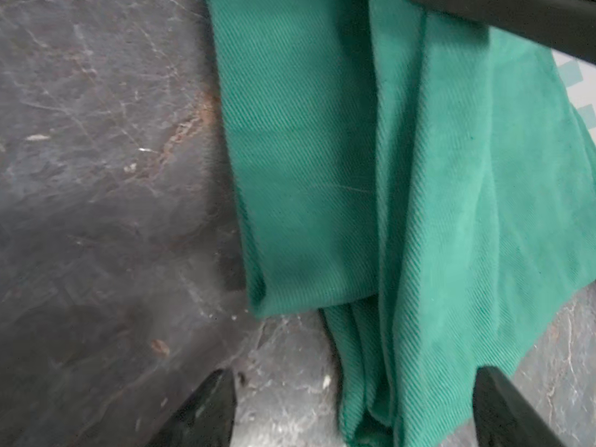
Q1. Is pixel 72,351 or pixel 340,313 the nearer one?
A1. pixel 72,351

Q2. i need the depth for pixel 499,407
[millimetres] Just the number.
A2. 78

Q3. If I drew a straight line from pixel 72,351 to pixel 159,58, how long would it be (millimetres)? Just the number.
A3. 93

